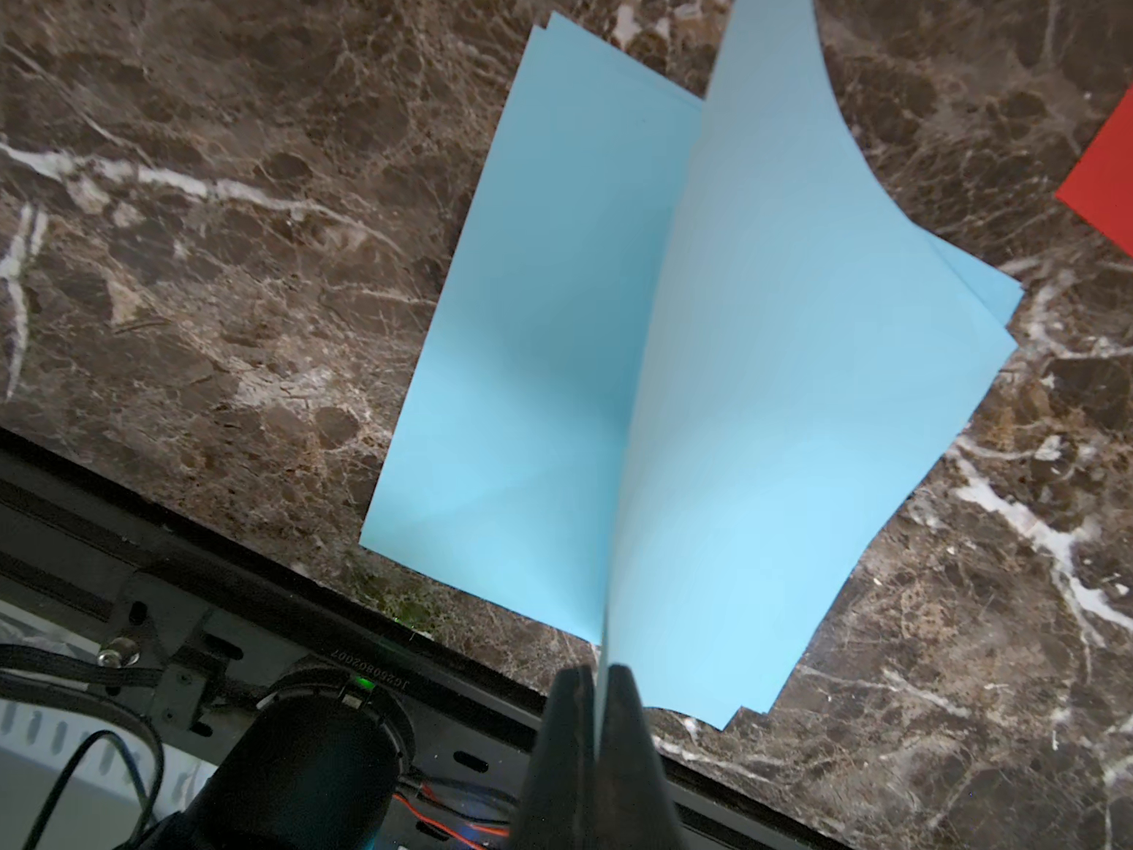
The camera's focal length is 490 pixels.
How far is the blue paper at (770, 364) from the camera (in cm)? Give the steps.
Real size ≈ 19.5 cm
Edge pixels: (474, 197), (936, 458)
Size in pixels = sqrt((936 - 474)^2 + (458 - 197)^2) = 531 px
Distance from the camera = focal length * real size / size in pixels = 490 * 19.5 / 531 = 18.0 cm
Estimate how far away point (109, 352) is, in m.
0.183
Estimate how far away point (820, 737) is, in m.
0.218
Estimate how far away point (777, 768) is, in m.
0.222
